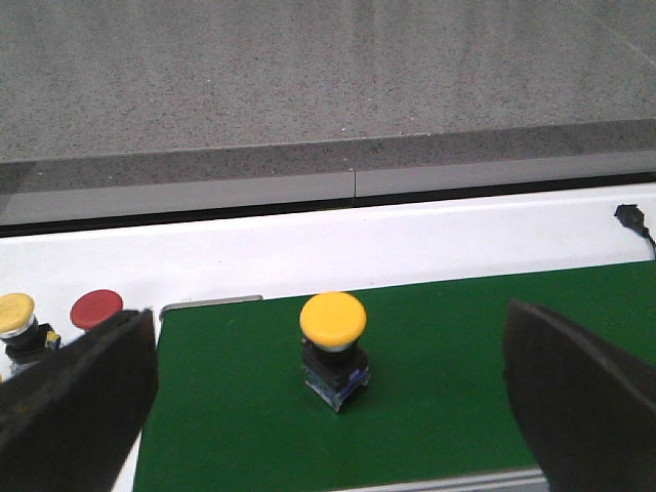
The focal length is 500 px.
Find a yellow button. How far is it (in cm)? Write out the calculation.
Location: (333, 317)
Edge pixels: (300, 319), (366, 319)
Size in the image = 366 - 300 = 66 px
Real size ~ 3.7 cm
Depth = focal length * real size / size in the image = 500 * 3.7 / 66 = 28.0 cm
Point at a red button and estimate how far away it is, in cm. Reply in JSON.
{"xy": [96, 306], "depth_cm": 38.9}
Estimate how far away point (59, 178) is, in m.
0.525
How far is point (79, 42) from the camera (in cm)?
72.2
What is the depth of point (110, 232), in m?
0.564
